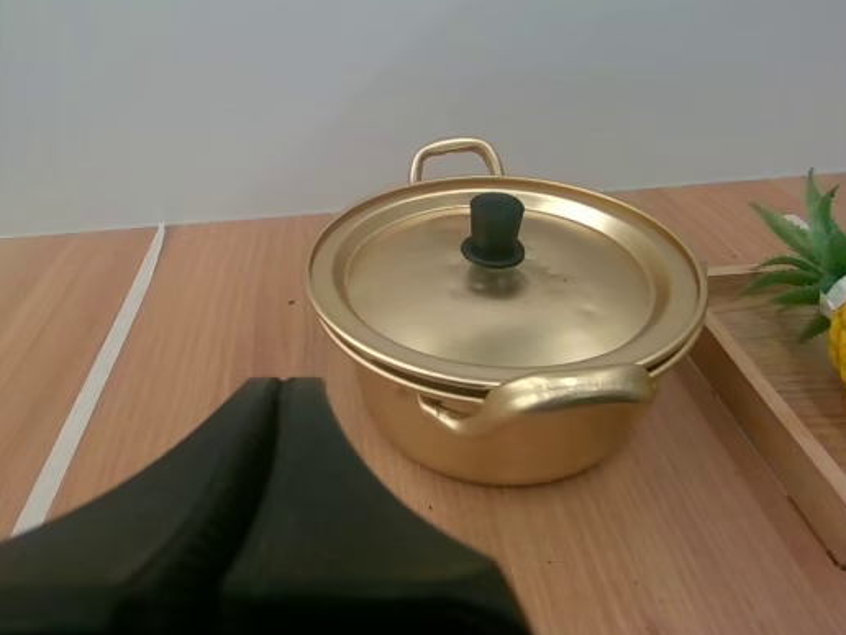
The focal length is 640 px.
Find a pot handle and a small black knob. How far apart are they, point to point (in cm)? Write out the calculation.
Pot handle: pixel (623, 384), depth ≈ 19.9 cm
Small black knob: pixel (495, 214), depth ≈ 26.8 cm
Gap in the image plane ≈ 6.2 cm
Depth gap = 26.8 − 19.9 = 6.9 cm
Distance = √(gap in the image plane² + depth gap²) = √(6.2² + 6.9²) = 9.3 cm
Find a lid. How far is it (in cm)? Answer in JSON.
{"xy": [469, 283], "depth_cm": 26.7}
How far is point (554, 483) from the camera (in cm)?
26.8
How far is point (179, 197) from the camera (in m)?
0.494
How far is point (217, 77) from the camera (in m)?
0.446
